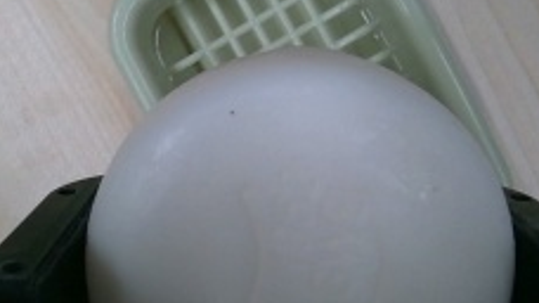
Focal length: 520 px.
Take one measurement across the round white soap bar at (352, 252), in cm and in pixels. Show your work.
Real size ≈ 6.2 cm
Edges: (88, 252), (511, 252)
Size in the image = 511 − 88 = 423 px
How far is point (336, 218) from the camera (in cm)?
6.8
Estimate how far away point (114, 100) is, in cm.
18.4
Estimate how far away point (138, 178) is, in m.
0.072
